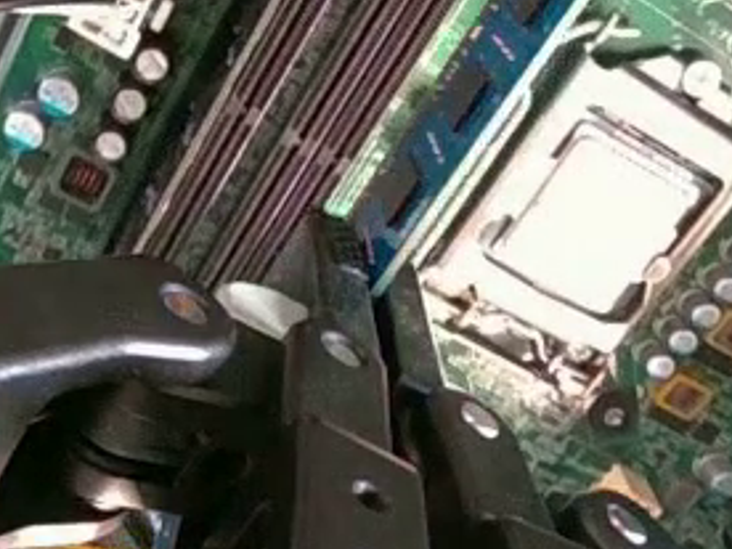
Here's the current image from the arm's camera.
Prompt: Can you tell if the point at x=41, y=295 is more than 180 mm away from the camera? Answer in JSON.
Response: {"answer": false}

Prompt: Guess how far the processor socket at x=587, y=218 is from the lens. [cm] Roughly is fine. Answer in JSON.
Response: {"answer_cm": 22}

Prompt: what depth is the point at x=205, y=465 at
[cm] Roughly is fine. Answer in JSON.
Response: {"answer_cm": 11}

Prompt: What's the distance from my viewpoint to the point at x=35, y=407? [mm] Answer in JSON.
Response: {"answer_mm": 97}

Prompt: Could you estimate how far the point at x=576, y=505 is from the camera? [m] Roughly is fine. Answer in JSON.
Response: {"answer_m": 0.12}

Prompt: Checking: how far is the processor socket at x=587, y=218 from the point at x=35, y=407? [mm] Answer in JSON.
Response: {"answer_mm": 148}

